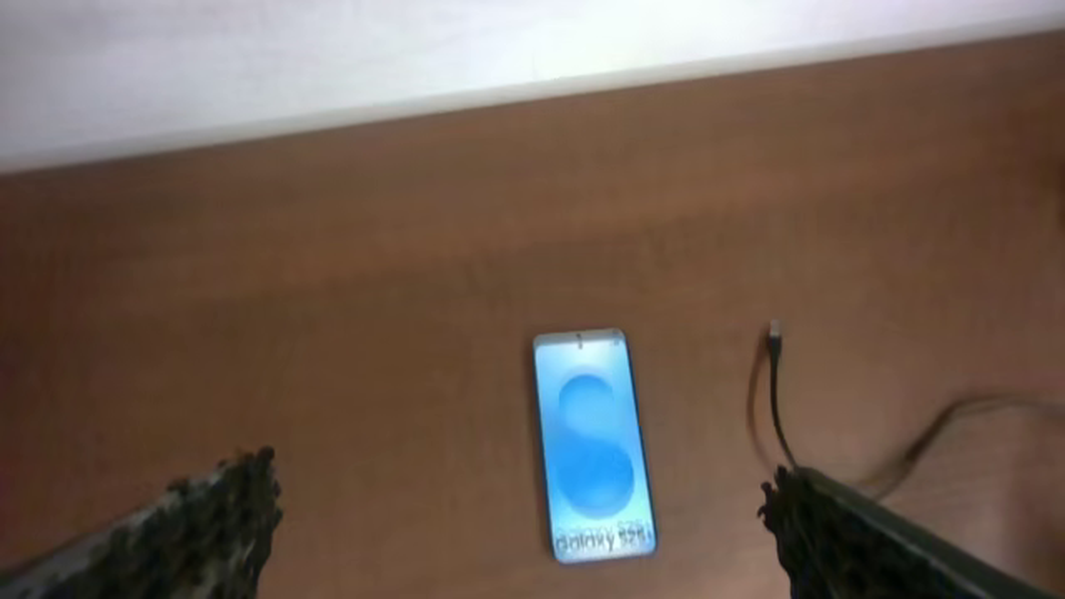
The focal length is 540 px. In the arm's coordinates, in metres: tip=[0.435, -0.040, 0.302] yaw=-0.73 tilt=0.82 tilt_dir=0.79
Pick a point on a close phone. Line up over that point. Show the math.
Close phone: pixel (601, 514)
Spot straight below the gripper: (510, 501)
Offset right in the picture ≈ 0.065 m
Offset up in the picture ≈ -0.009 m
Picture right, in the arm's axes = (cos(yaw), sin(yaw)) = (cos(-0.73), sin(-0.73)) = (0.745, -0.667)
Picture up, in the arm's axes = (-sin(yaw), cos(yaw)) = (0.667, 0.745)
Move = offset right × picture right + offset up × picture up = 0.065 × (0.745, -0.667) + (-0.009) × (0.667, 0.745) = (0.042, -0.050) m
New position = tip + move = (0.435, -0.040) + (0.042, -0.050) = (0.477, -0.090) m
Distance to move = √(0.042² + (-0.050)²) = 0.065 m
Lined up already (within 0.02 m)? 0.065 ≥ 0.02, so no
